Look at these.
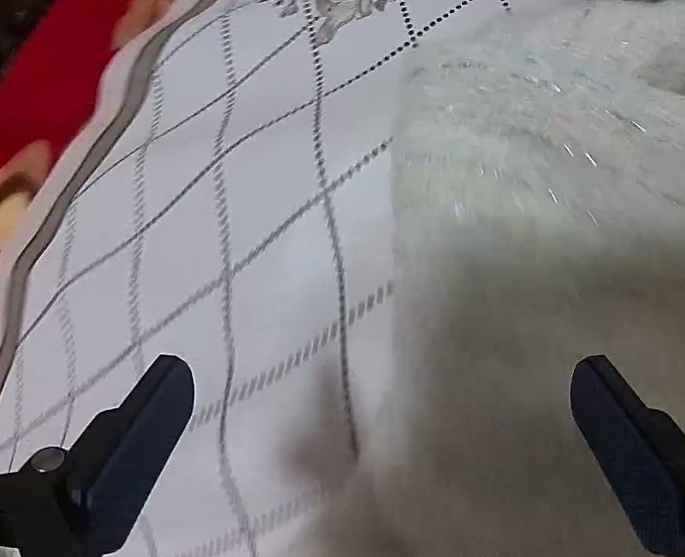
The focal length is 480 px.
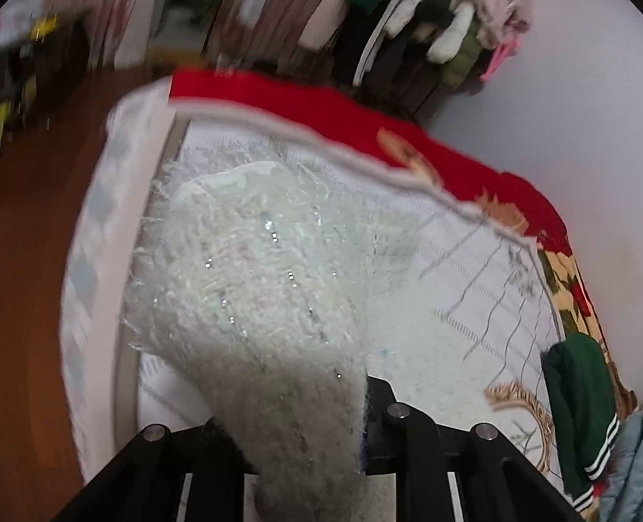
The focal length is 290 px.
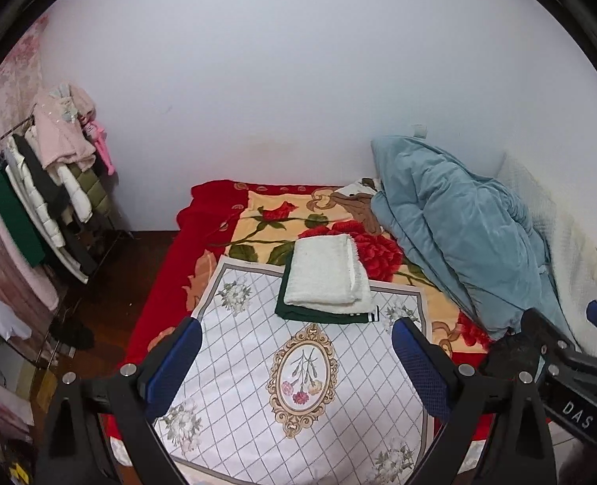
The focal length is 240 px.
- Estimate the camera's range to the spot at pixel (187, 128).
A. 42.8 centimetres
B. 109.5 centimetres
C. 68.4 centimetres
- B
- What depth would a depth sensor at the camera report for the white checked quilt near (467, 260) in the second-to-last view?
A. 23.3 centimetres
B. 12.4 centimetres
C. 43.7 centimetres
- C
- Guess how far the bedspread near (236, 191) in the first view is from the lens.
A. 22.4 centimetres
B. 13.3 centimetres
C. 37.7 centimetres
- A
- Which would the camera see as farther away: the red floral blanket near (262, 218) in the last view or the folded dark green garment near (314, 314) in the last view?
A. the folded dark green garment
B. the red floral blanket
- B
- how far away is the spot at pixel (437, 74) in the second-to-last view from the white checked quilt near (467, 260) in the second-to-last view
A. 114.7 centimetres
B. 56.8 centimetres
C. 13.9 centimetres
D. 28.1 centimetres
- A
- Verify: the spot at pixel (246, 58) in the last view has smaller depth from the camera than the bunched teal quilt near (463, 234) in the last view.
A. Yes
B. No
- B
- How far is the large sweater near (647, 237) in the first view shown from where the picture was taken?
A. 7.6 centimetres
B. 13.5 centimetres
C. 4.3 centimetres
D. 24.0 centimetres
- B
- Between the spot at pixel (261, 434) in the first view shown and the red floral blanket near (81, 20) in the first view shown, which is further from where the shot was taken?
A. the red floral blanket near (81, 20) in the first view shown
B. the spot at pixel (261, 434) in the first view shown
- A
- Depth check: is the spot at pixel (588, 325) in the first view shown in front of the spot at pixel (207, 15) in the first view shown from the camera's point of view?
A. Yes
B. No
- A
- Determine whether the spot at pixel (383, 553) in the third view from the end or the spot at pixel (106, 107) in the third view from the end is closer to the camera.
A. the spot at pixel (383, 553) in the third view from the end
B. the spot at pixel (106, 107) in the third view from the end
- A
